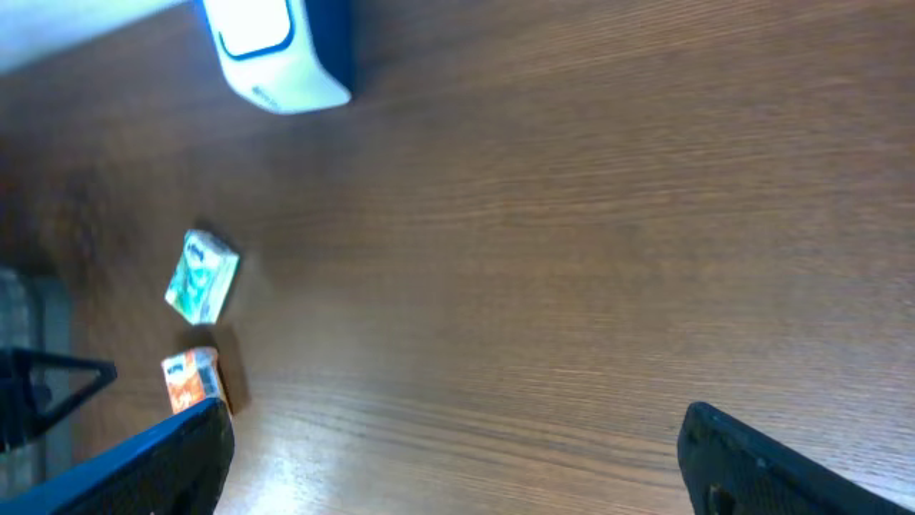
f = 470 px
Q1. If I drew a straight line from the small green box at pixel (208, 263) to the barcode at pixel (208, 379), how long would it be? Round it.
A1. My estimate is 4 inches.

